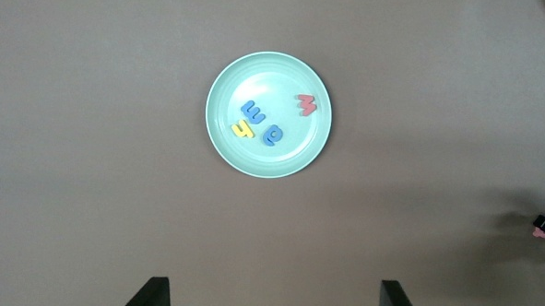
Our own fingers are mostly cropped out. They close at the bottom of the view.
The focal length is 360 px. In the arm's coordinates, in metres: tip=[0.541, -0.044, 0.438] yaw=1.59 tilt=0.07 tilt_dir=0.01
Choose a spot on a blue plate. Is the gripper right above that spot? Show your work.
Blue plate: pixel (269, 110)
Spot straight below the gripper: (291, 160)
Gap right in the image ≈ -0.034 m
Gap up in the image ≈ 0.083 m
Image right, in the arm's axes = (cos(yaw), sin(yaw)) = (cos(1.59), sin(1.59)) = (-0.019, 1.000)
Image up, in the arm's axes = (-sin(yaw), cos(yaw)) = (-1.000, -0.019)
Move = gap right × image right + gap up × image up = -0.034 × (-0.019, 1.000) + 0.083 × (-1.000, -0.019) = (-0.082, -0.036) m
Target = tip + move = (0.541, -0.044) + (-0.082, -0.036) = (0.459, -0.080) m
Length of the move = √((-0.082)² + (-0.036)²) = 0.090 m
Lined up (within 0.02 m)? 0.090 ≥ 0.02, so no
